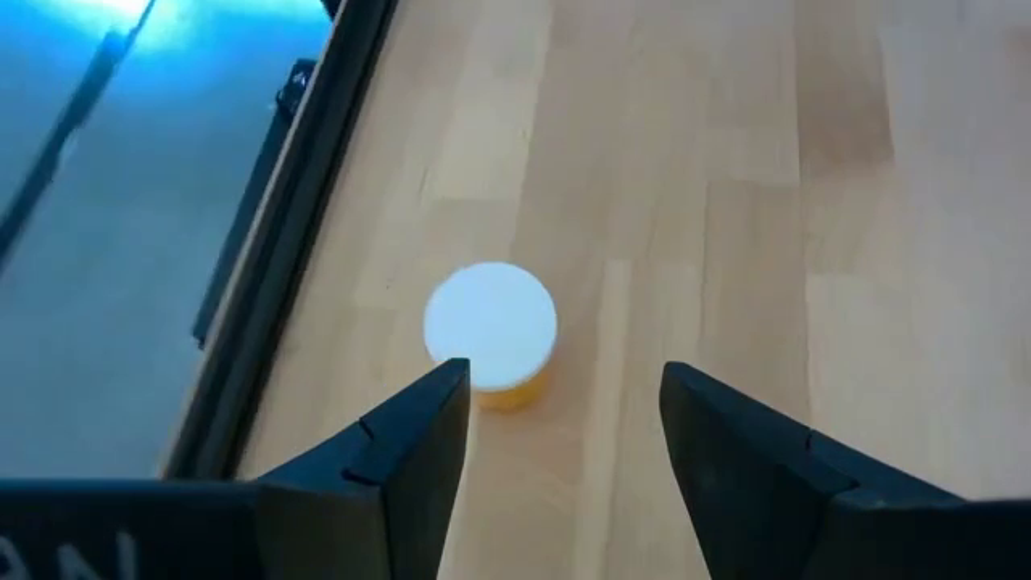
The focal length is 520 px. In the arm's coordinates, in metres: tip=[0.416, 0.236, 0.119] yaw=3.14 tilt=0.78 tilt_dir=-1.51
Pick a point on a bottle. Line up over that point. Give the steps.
Bottle: pixel (492, 332)
Going straight down, the gripper lands at: (564, 461)
Error right in the image ≈ -0.023 m
Error up in the image ≈ 0.033 m
Image right, in the arm's axes = (cos(yaw), sin(yaw)) = (cos(3.14), sin(3.14)) = (-1.000, 0.002)
Image up, in the arm's axes = (-sin(yaw), cos(yaw)) = (-0.002, -1.000)
Move = error right · image right + error up · image up = -0.023 · (-1.000, 0.002) + 0.033 · (-0.002, -1.000) = (0.023, -0.033) m
New position = tip + move = (0.416, 0.236) + (0.023, -0.033) = (0.439, 0.203) m
Length of the move = √(0.023² + (-0.033)²) = 0.040 m
Lined up to begin with (within 0.02 m)? 0.040 ≥ 0.02, so no
